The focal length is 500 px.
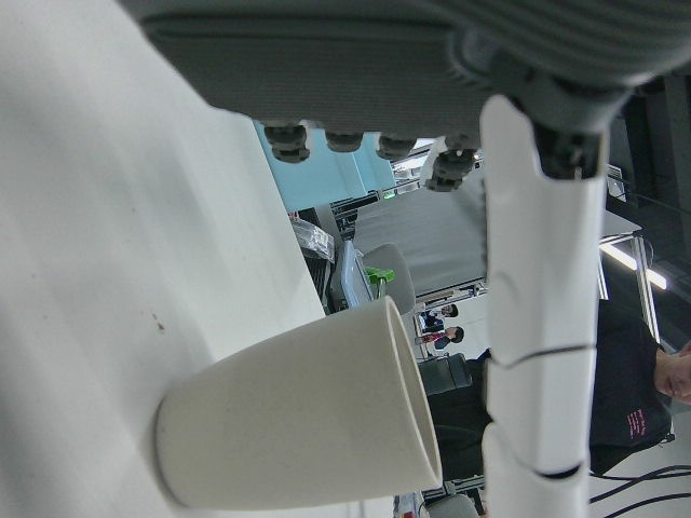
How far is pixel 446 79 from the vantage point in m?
0.080

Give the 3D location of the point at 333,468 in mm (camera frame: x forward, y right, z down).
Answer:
(176, -5, 75)

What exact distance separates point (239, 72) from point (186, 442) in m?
0.162

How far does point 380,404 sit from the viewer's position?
0.170 metres

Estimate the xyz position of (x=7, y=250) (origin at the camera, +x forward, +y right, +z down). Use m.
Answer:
(0.160, -0.109, -0.002)

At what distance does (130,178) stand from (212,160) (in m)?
0.121

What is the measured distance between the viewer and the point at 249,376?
0.193m

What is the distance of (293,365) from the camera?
18.6 cm

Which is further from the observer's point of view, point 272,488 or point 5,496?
point 272,488

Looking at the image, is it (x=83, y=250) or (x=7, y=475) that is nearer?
(x=7, y=475)

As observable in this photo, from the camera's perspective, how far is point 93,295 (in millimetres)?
194

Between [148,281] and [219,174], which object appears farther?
[219,174]

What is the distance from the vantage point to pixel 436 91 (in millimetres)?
82

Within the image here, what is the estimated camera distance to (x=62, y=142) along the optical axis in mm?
203

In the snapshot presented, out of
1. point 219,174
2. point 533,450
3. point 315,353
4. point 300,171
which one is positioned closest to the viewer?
point 533,450

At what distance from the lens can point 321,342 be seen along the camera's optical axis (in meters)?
0.187

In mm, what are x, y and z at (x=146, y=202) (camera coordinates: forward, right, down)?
(254, -102, -28)

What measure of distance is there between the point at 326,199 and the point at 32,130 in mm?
353

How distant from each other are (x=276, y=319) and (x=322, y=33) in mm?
341

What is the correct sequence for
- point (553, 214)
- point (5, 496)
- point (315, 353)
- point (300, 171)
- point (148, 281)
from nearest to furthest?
point (553, 214) < point (5, 496) < point (315, 353) < point (148, 281) < point (300, 171)

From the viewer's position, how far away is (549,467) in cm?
10.5

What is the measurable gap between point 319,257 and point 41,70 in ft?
1.957

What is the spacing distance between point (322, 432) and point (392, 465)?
1.05 inches
